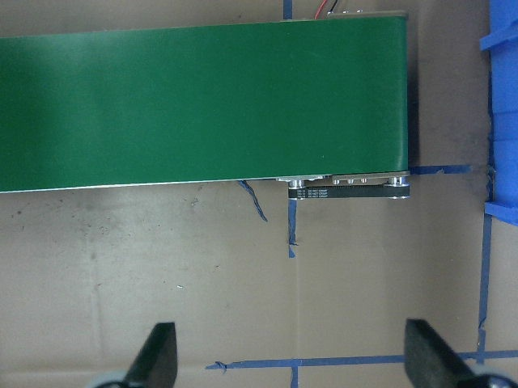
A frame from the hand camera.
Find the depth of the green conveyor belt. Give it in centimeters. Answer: approximately 36.8 centimetres
